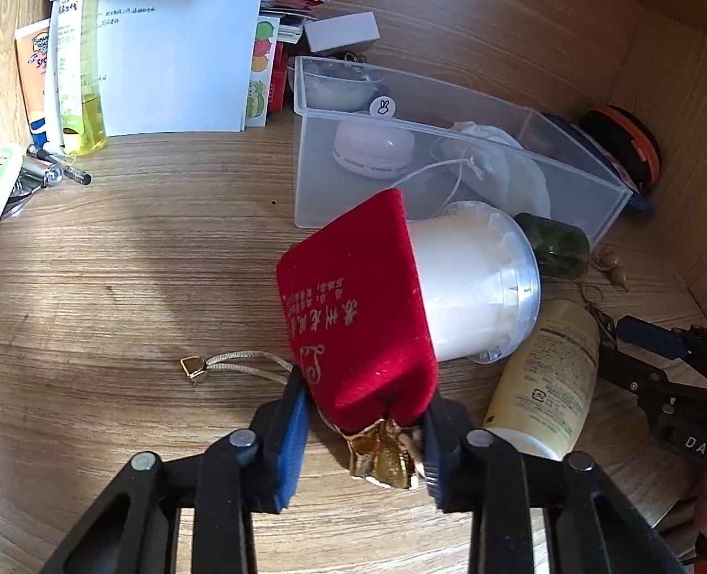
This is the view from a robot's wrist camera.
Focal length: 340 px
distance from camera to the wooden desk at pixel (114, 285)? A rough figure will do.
About 14 centimeters.

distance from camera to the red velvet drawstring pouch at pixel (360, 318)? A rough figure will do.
About 9 centimeters.

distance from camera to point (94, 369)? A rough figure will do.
About 11 centimeters.

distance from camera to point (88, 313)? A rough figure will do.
About 12 centimeters.

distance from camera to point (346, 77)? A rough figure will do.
About 27 centimeters.

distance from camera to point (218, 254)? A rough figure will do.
About 17 centimeters.

